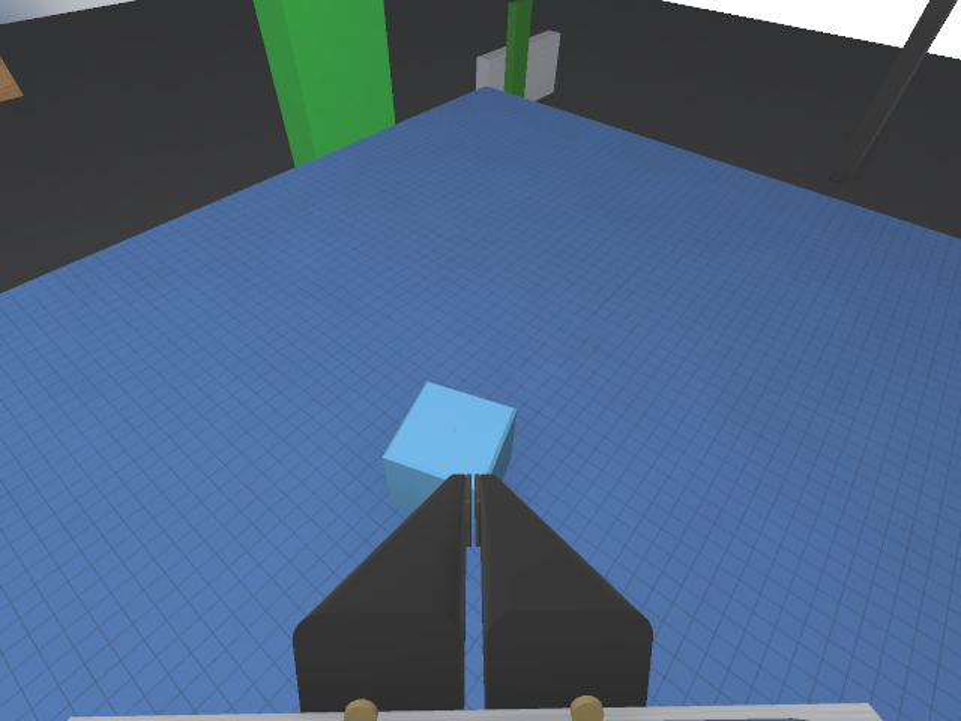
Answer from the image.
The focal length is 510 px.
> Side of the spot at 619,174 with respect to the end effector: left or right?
Right.
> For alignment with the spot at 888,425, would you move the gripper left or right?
From what I can see, right.
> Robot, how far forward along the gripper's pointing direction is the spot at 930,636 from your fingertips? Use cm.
The spot at 930,636: 2 cm.
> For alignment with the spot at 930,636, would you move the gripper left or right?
Right, as far as I can tell.
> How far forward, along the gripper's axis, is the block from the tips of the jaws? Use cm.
5 cm from the fingertips.
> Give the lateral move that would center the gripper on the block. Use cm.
It comes to 1 cm to the left.
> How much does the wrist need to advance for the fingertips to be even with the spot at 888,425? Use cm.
About 11 cm.
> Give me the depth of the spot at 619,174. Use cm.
About 46 cm.
